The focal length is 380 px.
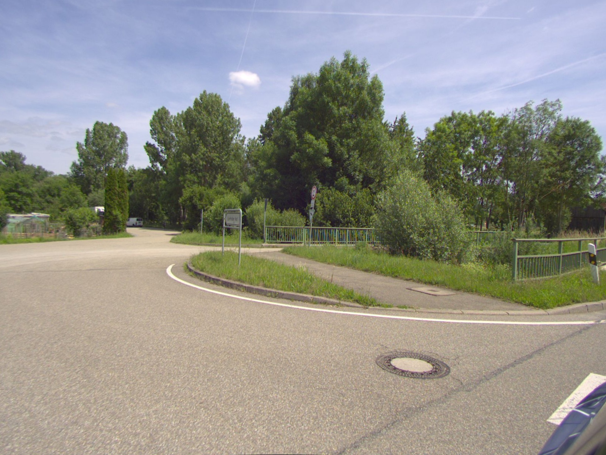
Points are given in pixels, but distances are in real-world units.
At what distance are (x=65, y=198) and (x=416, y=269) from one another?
67178 millimetres

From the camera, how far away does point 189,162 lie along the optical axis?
5648 centimetres

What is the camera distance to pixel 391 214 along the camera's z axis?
49.2 ft

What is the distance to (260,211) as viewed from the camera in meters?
25.6

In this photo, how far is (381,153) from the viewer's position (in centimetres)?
3323

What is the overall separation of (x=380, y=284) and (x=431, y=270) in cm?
191

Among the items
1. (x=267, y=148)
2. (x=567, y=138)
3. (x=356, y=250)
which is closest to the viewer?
(x=356, y=250)

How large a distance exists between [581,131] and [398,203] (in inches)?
1325

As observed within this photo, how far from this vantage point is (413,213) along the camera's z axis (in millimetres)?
14705

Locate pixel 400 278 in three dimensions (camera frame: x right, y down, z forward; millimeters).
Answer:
(2457, 1239, 9648)

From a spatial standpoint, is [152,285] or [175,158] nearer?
[152,285]

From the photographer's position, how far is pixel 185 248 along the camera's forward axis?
18392 mm

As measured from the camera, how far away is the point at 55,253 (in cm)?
1451

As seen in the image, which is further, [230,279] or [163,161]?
[163,161]

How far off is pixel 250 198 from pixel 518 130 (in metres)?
23.9

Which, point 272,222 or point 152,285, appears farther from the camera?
point 272,222

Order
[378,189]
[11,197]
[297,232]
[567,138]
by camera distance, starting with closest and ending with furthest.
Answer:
[297,232]
[378,189]
[567,138]
[11,197]

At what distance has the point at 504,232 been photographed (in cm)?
1944

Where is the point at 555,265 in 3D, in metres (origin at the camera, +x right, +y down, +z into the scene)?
(6.13, 0.89, 9.53)

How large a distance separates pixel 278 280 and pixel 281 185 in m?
27.0

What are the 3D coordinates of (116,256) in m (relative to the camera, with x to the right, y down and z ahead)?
(-6.74, 1.02, 13.22)

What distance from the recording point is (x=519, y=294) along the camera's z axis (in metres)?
7.47

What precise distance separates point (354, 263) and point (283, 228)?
39.4ft
